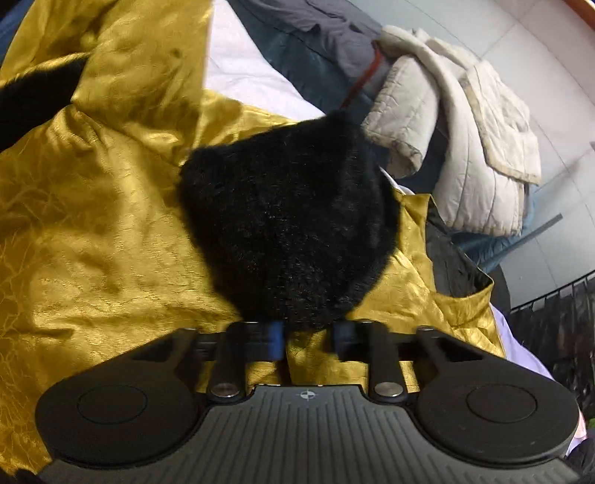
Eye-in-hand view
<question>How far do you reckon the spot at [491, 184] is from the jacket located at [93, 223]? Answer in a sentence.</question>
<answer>The distance from the spot at [491, 184] to the jacket located at [93, 223] is 555 millimeters.</answer>
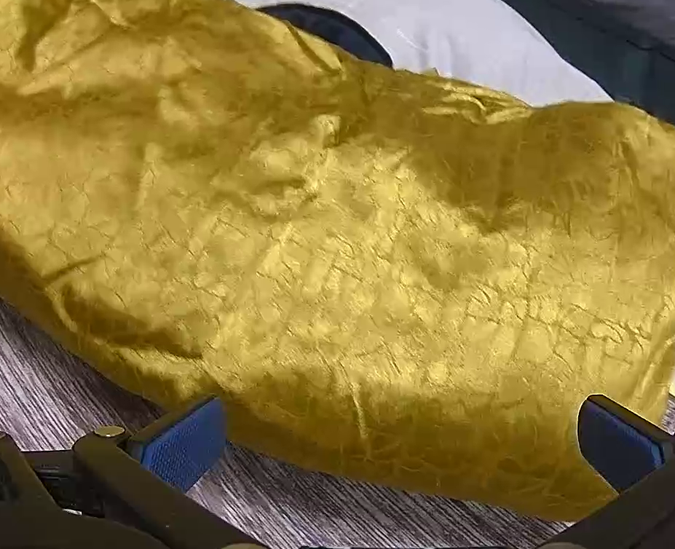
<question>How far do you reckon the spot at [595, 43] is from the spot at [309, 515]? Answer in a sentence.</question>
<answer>The distance from the spot at [595, 43] to the spot at [309, 515] is 848 millimeters.</answer>
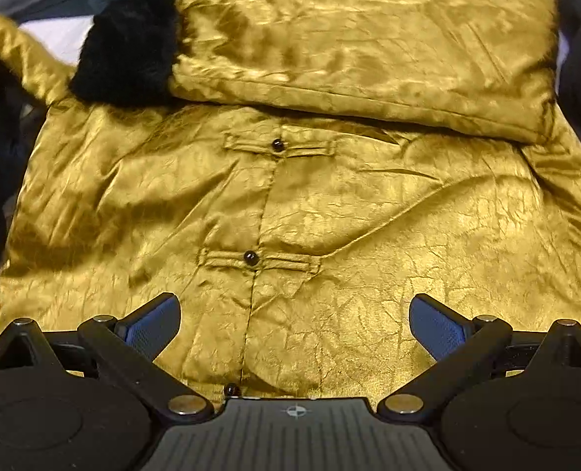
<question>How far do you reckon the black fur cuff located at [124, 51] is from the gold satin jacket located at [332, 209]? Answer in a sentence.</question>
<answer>The distance from the black fur cuff located at [124, 51] to the gold satin jacket located at [332, 209] is 215 millimeters.</answer>
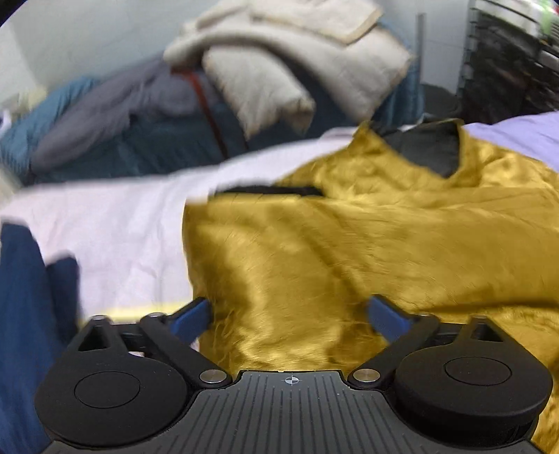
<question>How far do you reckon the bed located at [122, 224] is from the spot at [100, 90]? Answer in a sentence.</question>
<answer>The distance from the bed located at [122, 224] to the spot at [100, 90] is 1044 millimeters.</answer>
